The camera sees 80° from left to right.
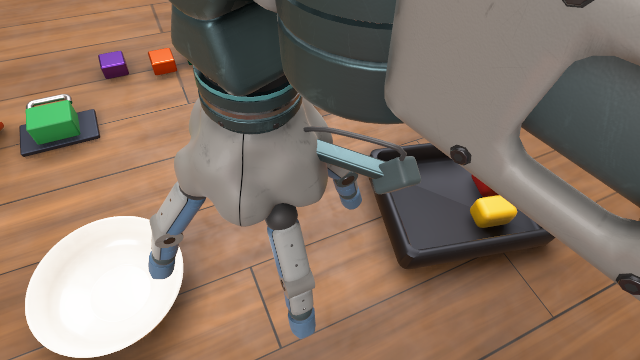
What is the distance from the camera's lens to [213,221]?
23.40 inches

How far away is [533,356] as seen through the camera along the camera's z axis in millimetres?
515

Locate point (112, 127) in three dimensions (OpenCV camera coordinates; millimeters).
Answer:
(-371, -94, 687)

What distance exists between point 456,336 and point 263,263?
0.938 feet

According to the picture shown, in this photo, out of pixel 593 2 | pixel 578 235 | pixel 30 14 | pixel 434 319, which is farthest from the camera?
pixel 30 14

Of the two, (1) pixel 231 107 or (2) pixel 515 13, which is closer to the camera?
(2) pixel 515 13

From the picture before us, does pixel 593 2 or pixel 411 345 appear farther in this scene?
pixel 411 345

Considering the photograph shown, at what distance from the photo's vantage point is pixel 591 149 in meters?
0.083

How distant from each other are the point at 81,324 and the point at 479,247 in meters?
0.540

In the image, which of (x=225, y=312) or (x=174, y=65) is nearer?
(x=225, y=312)

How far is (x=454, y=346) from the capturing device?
0.515 metres

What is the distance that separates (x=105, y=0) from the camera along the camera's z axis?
0.911 metres

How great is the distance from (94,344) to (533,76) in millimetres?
545

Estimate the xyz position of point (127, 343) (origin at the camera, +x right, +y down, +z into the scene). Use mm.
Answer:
(-218, 185, 434)

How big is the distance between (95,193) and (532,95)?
26.12 inches

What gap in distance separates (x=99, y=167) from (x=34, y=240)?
14.3 cm

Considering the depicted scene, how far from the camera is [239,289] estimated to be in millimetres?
536

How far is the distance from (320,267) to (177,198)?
13.26 inches

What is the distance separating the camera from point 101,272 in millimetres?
525

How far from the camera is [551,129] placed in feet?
0.286

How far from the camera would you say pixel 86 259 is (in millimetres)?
524

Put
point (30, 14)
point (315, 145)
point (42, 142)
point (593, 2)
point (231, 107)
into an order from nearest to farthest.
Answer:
point (593, 2) → point (231, 107) → point (315, 145) → point (42, 142) → point (30, 14)

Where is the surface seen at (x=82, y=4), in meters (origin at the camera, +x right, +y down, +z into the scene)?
(-0.553, -0.409, 0.894)
